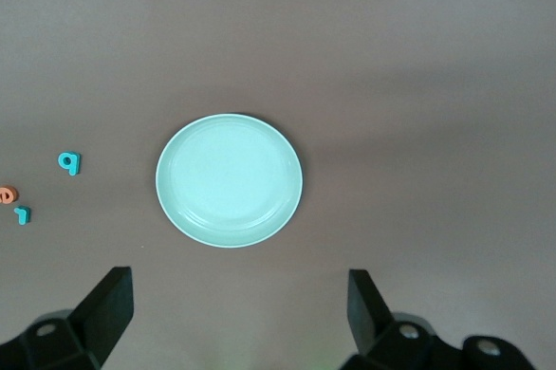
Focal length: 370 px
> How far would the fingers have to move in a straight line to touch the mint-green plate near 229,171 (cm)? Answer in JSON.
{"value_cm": 35.7}
